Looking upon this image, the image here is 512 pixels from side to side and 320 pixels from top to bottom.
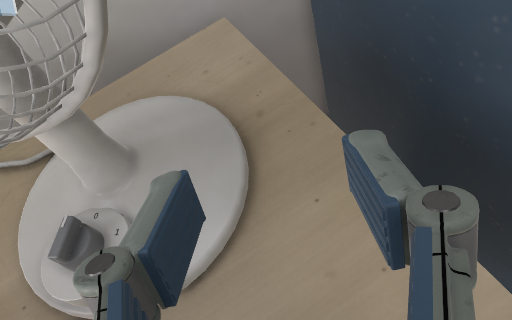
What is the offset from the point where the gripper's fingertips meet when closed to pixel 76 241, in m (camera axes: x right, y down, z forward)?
(-0.127, 0.044, 0.129)

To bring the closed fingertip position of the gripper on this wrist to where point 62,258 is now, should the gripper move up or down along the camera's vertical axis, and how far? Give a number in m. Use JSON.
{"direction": "down", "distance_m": 0.052}

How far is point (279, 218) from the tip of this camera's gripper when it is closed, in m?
0.161

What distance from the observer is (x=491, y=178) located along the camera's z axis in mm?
392

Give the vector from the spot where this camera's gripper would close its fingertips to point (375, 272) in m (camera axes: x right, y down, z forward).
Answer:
(0.073, 0.061, 0.118)

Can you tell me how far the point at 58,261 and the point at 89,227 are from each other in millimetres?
28

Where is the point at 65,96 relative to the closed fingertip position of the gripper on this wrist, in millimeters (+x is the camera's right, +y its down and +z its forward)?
(-90, -40, 42)

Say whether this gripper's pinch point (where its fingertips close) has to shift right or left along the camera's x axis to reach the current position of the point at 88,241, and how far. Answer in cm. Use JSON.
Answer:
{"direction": "left", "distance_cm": 11.7}

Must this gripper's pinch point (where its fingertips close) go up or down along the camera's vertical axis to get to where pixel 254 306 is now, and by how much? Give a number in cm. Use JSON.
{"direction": "down", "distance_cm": 8.7}

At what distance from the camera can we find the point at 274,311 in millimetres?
247

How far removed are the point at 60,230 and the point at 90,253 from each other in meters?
0.025

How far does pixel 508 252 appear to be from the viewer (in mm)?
442

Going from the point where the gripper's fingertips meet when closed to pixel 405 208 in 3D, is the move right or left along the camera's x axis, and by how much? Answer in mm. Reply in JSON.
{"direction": "right", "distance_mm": 32}

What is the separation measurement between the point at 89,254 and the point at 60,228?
26 millimetres

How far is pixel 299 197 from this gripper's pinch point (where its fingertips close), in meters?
0.166

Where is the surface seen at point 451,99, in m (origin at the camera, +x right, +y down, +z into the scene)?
(0.196, -0.061, 0.378)

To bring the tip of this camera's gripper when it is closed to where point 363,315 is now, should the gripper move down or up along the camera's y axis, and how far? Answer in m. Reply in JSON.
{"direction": "down", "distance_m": 0.084}

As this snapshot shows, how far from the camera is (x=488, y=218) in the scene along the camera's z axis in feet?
1.441

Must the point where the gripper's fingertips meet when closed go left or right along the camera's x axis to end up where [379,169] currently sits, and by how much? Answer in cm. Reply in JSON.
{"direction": "right", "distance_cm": 2.9}

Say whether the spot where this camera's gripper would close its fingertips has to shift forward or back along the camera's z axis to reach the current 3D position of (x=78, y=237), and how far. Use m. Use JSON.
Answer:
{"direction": "forward", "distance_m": 0.131}
